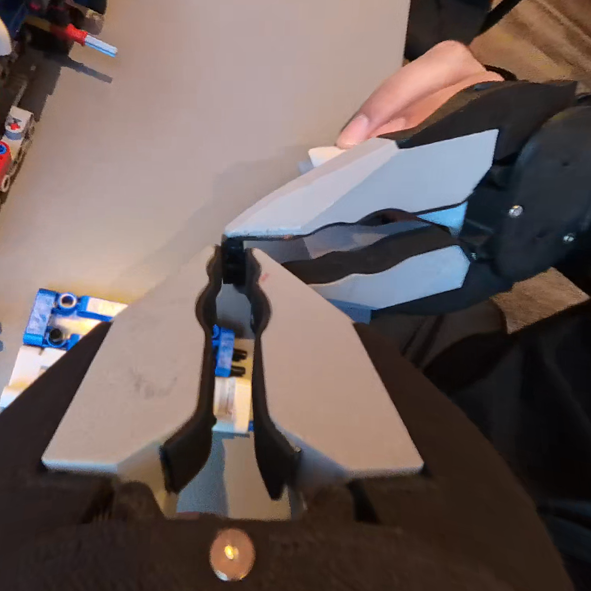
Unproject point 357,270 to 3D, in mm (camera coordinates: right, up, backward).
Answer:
(22, 10, -156)

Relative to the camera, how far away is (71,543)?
4.7 cm

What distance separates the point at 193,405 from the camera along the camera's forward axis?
2.85 inches

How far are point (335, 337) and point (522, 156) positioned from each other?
11.4 cm

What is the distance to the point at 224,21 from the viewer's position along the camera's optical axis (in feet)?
0.83

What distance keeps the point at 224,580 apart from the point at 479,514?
3.9 cm

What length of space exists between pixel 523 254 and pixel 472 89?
7.5cm

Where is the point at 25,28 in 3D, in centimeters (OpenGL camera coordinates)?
(-13.2, 13.0, -16.4)

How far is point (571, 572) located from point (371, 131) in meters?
0.22

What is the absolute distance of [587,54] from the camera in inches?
103.97

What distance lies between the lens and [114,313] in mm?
156

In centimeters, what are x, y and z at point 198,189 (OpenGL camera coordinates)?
(-5.6, 6.0, -20.6)

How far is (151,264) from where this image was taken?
180 mm

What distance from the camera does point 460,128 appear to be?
5.52 inches

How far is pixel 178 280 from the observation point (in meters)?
0.11

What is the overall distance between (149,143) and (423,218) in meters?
0.15

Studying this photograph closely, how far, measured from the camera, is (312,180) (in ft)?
0.45
